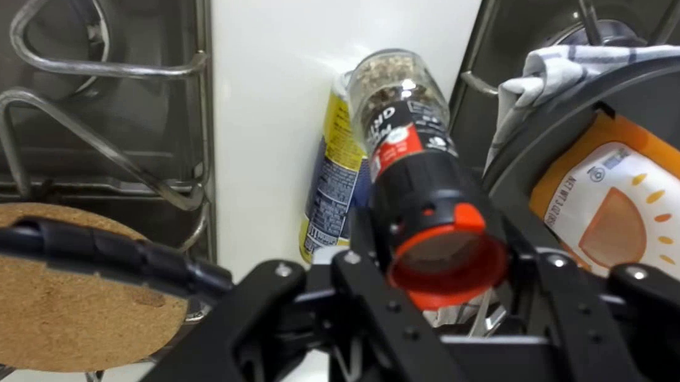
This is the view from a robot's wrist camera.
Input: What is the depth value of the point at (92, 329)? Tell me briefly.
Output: The point at (92, 329) sits about 36.3 cm away.
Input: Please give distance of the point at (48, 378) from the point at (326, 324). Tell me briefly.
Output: I'd say 47.2 cm.
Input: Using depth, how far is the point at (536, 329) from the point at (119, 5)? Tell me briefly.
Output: The distance is about 28.1 cm.
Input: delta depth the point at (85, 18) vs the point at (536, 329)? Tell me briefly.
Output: Something like 15.9 cm.
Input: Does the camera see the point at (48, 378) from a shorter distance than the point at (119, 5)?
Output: No.
